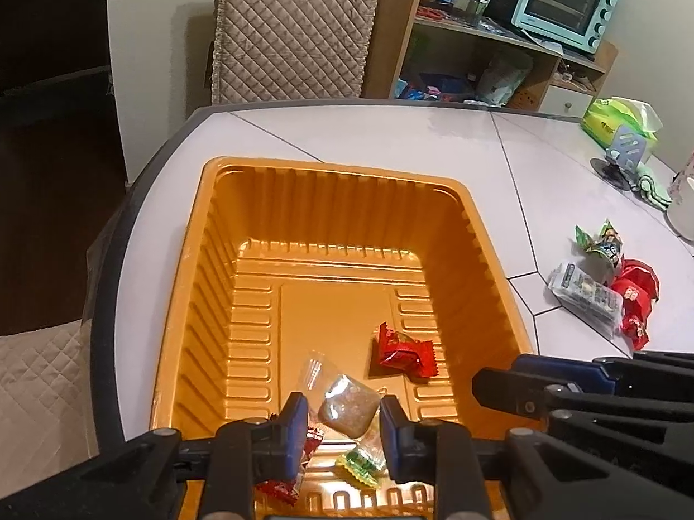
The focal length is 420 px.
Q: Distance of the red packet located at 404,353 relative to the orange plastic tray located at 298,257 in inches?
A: approx 4.9 in
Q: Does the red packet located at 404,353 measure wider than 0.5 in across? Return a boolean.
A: true
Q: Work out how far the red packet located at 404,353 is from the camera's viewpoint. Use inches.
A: It's about 11.0 in away.
